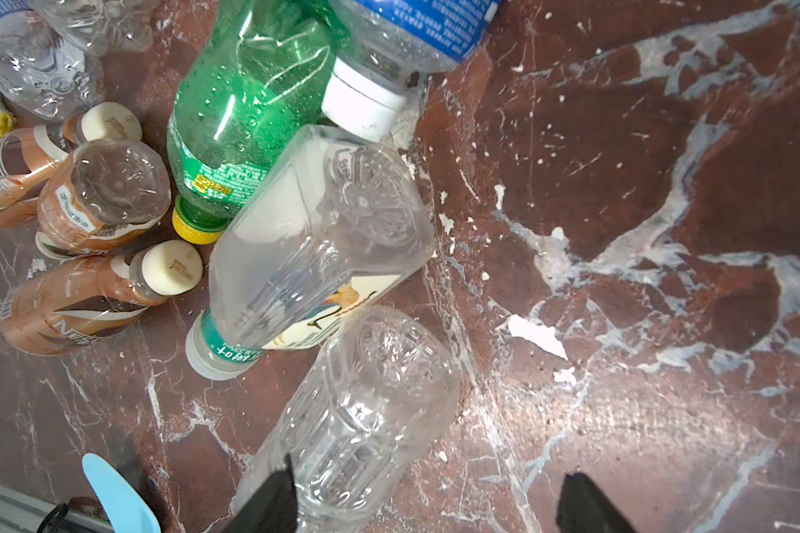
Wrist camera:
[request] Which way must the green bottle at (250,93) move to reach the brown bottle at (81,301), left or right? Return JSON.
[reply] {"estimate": "left"}
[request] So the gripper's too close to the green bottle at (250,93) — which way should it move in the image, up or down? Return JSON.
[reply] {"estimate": "down"}
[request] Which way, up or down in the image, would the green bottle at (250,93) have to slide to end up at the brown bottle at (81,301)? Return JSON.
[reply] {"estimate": "down"}
